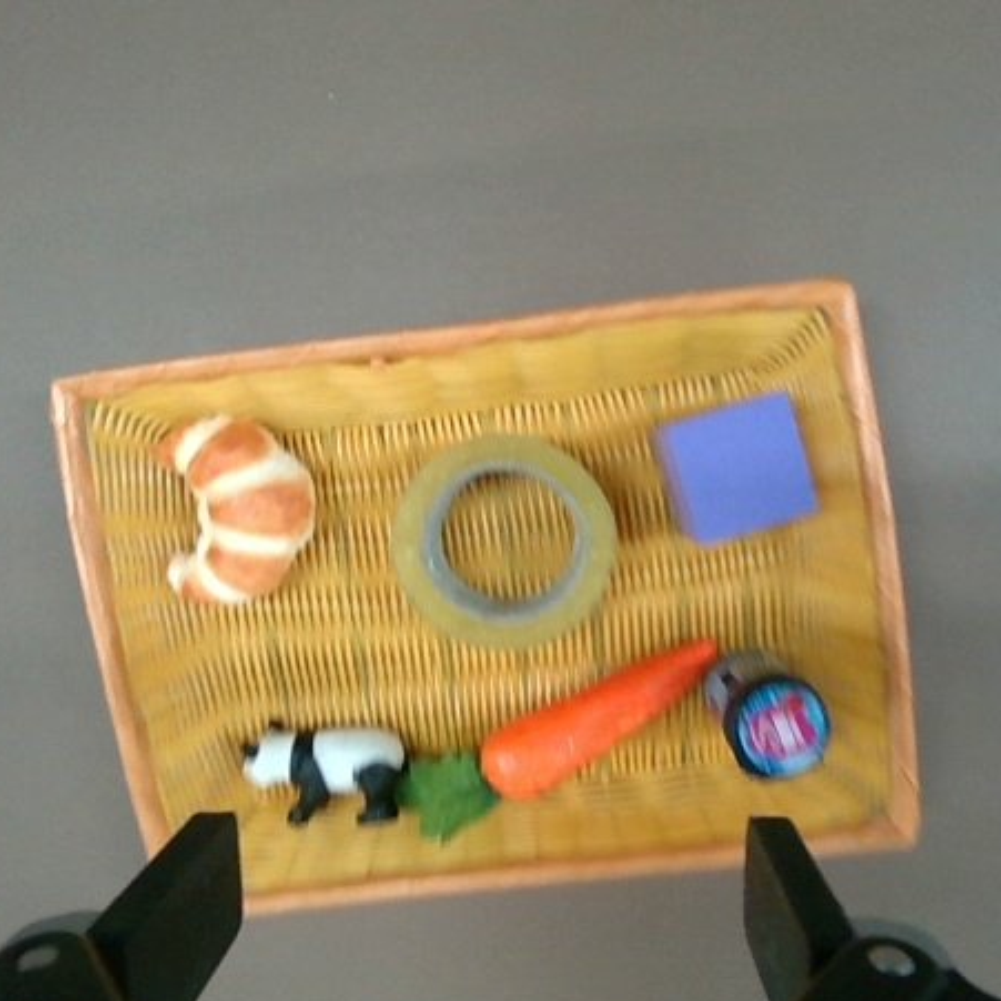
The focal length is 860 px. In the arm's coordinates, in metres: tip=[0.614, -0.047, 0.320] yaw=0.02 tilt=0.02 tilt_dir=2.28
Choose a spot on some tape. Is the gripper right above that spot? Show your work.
Tape: at (507, 540)
Going straight down, the gripper lands at: (535, 623)
Offset right in the picture ~ -0.016 m
Offset up in the picture ~ 0.041 m
Picture right, in the arm's axes = (cos(yaw), sin(yaw)) = (cos(0.02), sin(0.02)) = (1.000, 0.020)
Picture up, in the arm's axes = (-sin(yaw), cos(yaw)) = (-0.020, 1.000)
Move = offset right * picture right + offset up * picture up = -0.016 * (1.000, 0.020) + 0.041 * (-0.020, 1.000) = (-0.017, 0.041) m
Target = tip + move = (0.614, -0.047) + (-0.017, 0.041) = (0.597, -0.006) m
Distance to move = sqrt((-0.017)**2 + 0.041**2) = 0.044 m
Lined up (within 0.02 m)? 0.044 >= 0.02, so no
